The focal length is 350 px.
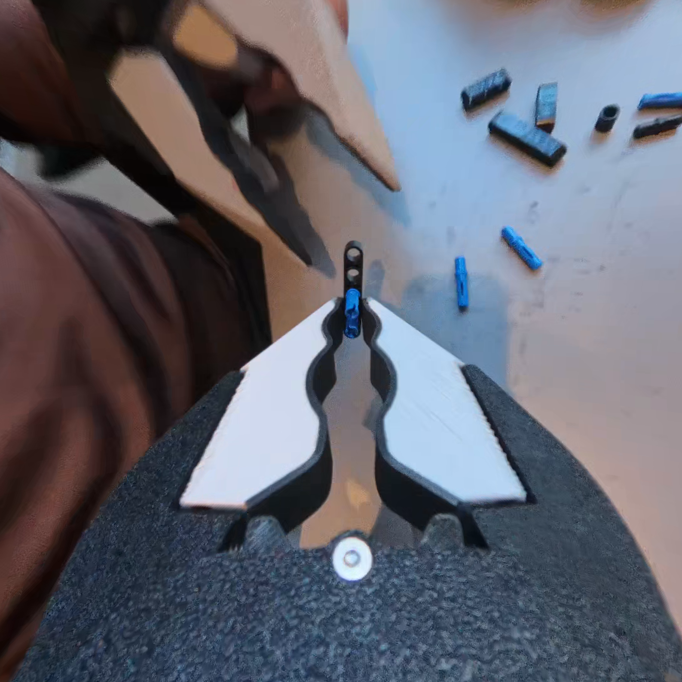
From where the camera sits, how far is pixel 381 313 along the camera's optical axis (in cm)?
12.1

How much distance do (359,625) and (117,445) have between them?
20.0 cm

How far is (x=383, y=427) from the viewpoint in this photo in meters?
0.08

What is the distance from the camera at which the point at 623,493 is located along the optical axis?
0.13 metres

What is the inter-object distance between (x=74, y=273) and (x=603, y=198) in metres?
0.27

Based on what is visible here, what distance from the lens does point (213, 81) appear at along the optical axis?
17.4cm

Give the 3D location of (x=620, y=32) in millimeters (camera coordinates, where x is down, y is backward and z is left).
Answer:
(-146, -157, -133)

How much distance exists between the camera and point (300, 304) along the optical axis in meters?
0.19

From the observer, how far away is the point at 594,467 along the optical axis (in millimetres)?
132

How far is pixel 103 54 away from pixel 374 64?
14.5 centimetres

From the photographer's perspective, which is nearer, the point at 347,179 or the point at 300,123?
the point at 347,179

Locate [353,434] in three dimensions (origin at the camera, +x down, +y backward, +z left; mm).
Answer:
(46, -169, -7)

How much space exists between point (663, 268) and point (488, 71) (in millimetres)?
133

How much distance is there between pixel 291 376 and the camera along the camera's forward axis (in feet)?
0.31

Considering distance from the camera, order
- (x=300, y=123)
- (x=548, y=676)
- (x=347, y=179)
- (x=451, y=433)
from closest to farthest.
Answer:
(x=548, y=676), (x=451, y=433), (x=347, y=179), (x=300, y=123)

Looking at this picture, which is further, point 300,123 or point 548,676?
point 300,123

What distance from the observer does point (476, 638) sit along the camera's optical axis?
0.04 meters

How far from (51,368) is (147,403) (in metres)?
0.05

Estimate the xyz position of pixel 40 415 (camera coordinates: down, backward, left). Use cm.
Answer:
(3.7, -17.9, 14.8)

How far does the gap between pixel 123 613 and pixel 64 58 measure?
0.19m

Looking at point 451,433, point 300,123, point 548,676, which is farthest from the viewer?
point 300,123

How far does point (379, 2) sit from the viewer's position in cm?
21.4
